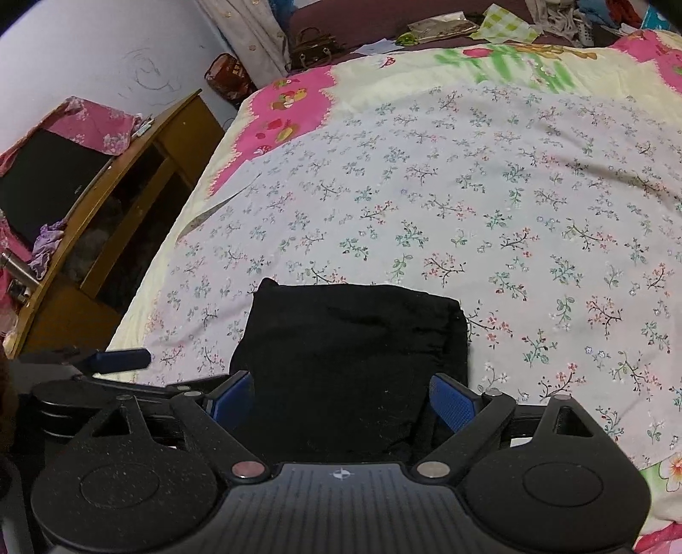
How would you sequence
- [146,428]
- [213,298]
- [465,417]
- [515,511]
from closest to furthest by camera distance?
[515,511] → [146,428] → [465,417] → [213,298]

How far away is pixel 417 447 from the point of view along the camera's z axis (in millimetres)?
224

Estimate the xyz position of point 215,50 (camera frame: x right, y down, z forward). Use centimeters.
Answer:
(-87.8, -164.4, 146.6)

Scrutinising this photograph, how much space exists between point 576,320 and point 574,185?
0.743ft

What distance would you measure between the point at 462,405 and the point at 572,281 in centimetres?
29.6

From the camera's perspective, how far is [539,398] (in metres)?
0.25

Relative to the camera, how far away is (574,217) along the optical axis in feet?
1.09

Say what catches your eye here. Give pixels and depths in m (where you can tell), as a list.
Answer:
- wooden desk [111, 204]: 0.815 m
- dark monitor [42, 178]

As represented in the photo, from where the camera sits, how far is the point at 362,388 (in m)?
0.27

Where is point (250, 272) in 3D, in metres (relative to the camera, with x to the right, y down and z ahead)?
(-0.152, -0.041, 0.477)

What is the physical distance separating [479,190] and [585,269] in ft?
0.62

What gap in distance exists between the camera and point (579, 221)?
1.068 feet

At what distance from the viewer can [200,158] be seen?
1.10m

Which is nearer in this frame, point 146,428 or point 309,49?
point 146,428

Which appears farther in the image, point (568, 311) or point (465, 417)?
point (568, 311)

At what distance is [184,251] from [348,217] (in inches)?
14.12

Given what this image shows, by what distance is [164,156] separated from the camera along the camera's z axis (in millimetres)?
955

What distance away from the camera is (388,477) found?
2.10 inches
